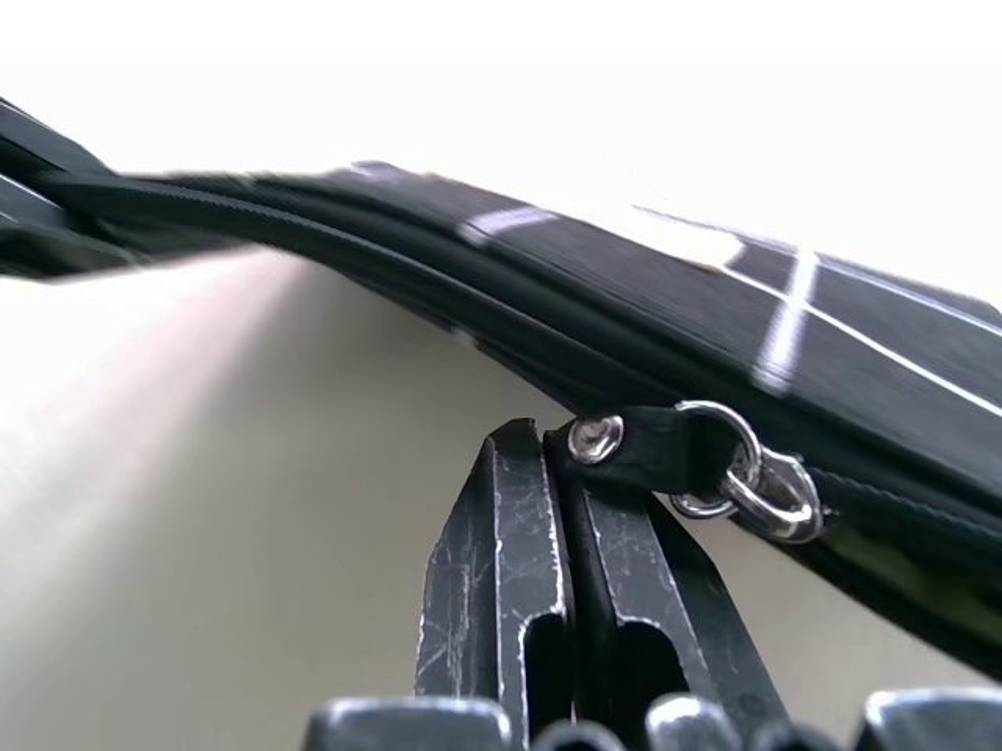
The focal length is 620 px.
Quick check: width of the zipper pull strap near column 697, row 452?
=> 0.5 in
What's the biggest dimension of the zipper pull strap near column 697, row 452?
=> 1.2 in
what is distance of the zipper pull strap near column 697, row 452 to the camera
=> 2.8 in
